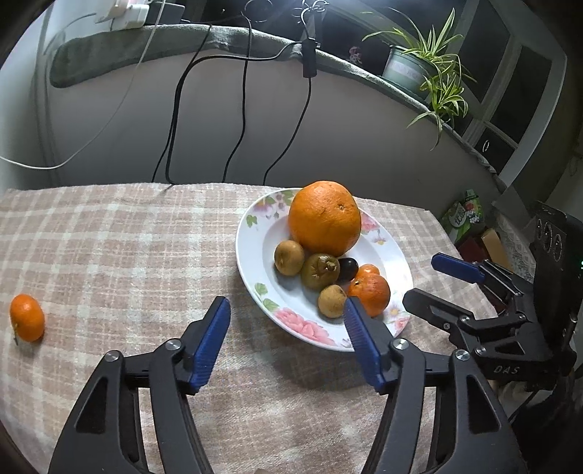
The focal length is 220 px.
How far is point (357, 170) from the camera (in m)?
0.465
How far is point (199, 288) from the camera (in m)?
0.167
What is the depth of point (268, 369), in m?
0.142
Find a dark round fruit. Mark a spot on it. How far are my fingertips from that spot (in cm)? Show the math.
Where the fingertips would meet: at (287, 301), depth ≈ 13.1 cm
Dark round fruit: at (349, 265), depth ≈ 19.9 cm
Ahead = object depth - fingertip depth = 19.9 - 13.1 = 6.8 cm
Right of the fingertips ≈ 5.7 cm
Down from the fingertips ≈ -1.4 cm
Distance = √(ahead² + right² + down²) = √(6.8² + 5.7² + (-1.4)²) = 9.0 cm
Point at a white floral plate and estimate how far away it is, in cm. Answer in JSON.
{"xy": [282, 296], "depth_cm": 17.0}
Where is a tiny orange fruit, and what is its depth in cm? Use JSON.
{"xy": [371, 288], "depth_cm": 16.8}
